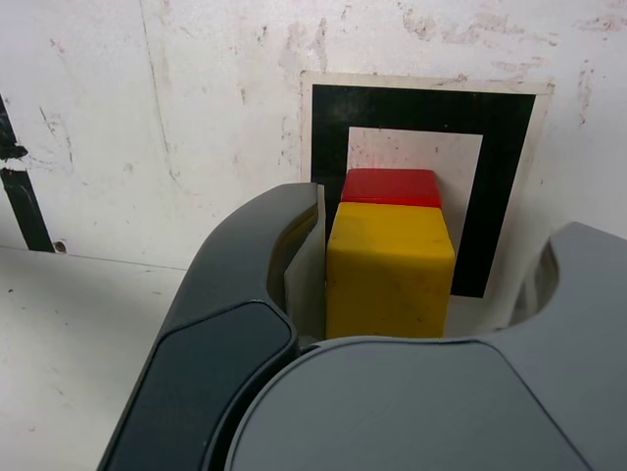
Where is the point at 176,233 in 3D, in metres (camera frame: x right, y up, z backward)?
(-0.078, 0.002, -0.224)

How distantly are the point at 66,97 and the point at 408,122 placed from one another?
0.175 m

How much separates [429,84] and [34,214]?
0.241m

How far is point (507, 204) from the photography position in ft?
0.600

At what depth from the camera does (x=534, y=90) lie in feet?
0.523

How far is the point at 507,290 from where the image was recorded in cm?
20.3

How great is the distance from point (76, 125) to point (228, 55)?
9.6 centimetres

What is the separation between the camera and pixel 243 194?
0.673 ft

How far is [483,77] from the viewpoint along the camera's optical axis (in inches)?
6.32

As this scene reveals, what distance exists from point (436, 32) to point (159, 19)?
12.3 centimetres

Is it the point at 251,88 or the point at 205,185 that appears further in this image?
the point at 205,185

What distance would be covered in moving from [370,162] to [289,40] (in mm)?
66

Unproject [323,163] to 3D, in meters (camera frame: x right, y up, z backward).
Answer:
(0.007, 0.036, -0.190)

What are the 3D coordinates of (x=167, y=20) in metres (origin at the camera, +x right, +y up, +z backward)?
(-0.065, 0.098, -0.173)

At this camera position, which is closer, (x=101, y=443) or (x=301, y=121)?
(x=301, y=121)

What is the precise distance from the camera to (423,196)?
14.9 cm

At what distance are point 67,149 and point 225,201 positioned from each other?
0.311ft

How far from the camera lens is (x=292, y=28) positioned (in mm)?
165

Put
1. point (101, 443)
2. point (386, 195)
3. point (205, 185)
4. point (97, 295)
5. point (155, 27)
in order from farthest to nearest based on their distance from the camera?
point (101, 443), point (97, 295), point (205, 185), point (155, 27), point (386, 195)

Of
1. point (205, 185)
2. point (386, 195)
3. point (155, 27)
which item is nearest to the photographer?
point (386, 195)

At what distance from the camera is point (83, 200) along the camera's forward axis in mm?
225

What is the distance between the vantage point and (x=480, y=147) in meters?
0.174

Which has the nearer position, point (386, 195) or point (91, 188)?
point (386, 195)
